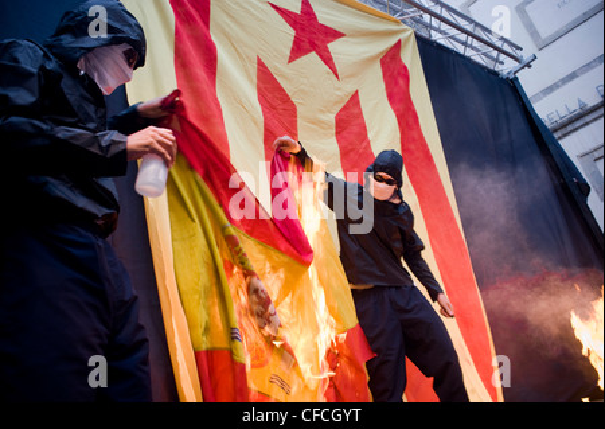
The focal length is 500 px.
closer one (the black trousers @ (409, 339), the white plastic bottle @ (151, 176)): The white plastic bottle.
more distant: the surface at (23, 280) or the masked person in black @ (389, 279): The masked person in black @ (389, 279).
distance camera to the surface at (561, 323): 3.28 m.
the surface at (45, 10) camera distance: 2.12 m.
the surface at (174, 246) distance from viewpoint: 1.97 m.
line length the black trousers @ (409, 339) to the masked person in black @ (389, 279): 0.29 m.
